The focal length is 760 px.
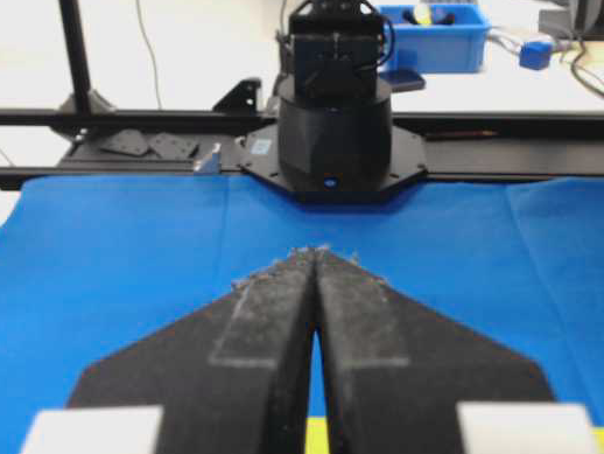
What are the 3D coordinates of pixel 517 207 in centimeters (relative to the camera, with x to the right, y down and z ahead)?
(22.5, -2.1, 78.8)

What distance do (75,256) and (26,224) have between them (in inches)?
3.25

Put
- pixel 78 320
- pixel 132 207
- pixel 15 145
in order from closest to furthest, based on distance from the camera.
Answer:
pixel 78 320 → pixel 132 207 → pixel 15 145

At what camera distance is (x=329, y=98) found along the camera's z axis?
29.80 inches

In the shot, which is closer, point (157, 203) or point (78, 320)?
point (78, 320)

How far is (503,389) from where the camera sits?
0.258 feet

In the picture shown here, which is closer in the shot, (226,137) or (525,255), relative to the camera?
(525,255)

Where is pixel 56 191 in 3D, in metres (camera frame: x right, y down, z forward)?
(-0.256, -0.036, 0.796)

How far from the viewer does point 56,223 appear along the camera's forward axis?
0.740 metres

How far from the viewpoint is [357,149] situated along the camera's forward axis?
0.768 m

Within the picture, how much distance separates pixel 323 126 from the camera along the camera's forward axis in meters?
0.752

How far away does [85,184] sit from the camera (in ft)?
2.659

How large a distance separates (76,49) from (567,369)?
0.664 m

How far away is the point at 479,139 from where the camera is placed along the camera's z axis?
92.7 centimetres

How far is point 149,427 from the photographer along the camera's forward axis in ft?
0.252

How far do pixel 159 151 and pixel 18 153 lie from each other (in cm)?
16.5

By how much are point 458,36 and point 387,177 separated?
112.6 centimetres

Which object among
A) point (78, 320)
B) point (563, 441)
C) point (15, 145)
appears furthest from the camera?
point (15, 145)

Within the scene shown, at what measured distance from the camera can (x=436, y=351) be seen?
9.0 centimetres

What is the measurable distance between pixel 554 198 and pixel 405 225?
0.581 ft

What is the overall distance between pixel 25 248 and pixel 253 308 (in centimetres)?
63.9

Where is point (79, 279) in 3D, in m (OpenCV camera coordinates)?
(-0.192, 0.046, 0.661)
